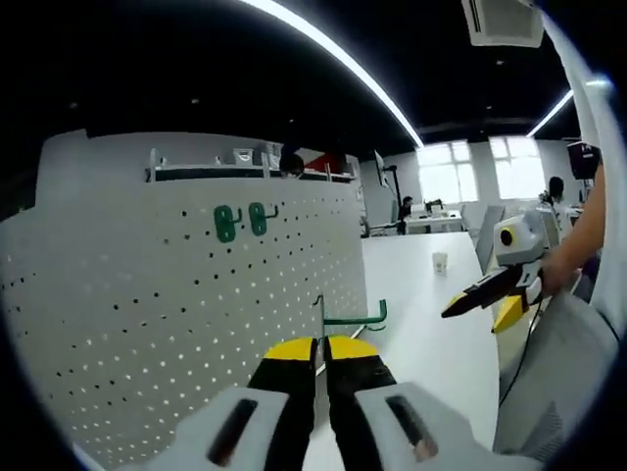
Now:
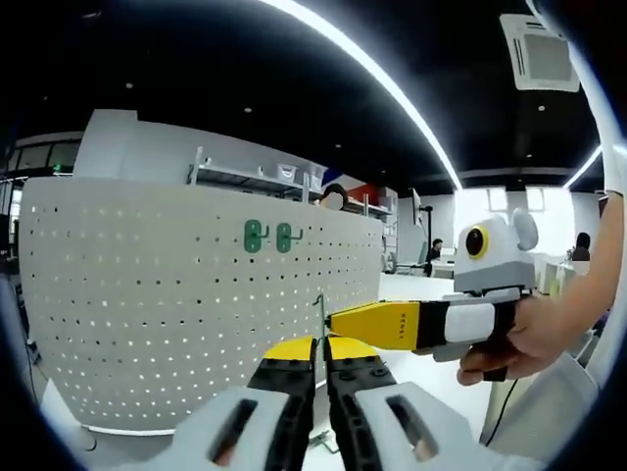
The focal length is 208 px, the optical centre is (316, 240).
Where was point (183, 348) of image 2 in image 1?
[182, 365]
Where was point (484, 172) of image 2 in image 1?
[444, 126]
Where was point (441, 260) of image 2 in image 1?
[413, 216]
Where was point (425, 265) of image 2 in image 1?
[398, 223]
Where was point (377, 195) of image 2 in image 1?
[338, 163]
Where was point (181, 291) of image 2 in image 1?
[163, 304]
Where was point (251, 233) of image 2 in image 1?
[222, 220]
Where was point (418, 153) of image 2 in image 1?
[374, 116]
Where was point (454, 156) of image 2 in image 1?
[411, 115]
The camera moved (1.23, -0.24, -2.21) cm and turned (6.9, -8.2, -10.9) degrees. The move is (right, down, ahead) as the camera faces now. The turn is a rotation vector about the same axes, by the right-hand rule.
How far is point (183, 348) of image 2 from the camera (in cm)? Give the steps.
Match in image 1: (182, 365)
Lens distortion: too large to triangulate
Estimated depth: about 19.8 cm
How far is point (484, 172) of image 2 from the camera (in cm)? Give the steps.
Match in image 1: (444, 126)
Lens distortion: too large to triangulate
Estimated depth: about 351.8 cm
